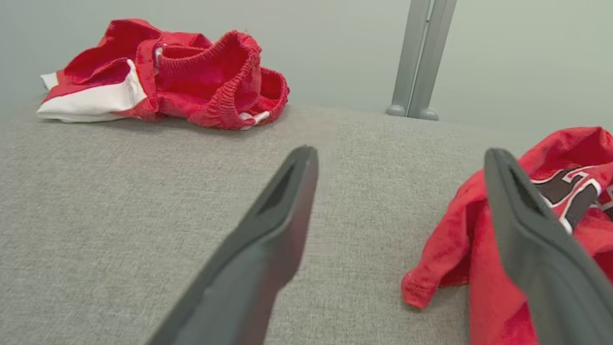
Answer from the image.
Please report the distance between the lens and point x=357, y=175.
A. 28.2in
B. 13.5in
B. 13.5in
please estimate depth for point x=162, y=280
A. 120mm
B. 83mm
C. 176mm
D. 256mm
D. 256mm
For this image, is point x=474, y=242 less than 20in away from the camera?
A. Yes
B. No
A. Yes
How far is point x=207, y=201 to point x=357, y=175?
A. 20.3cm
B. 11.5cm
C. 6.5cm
B. 11.5cm
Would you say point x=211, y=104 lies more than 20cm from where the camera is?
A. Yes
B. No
A. Yes
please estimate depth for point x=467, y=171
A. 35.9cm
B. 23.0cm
A. 35.9cm
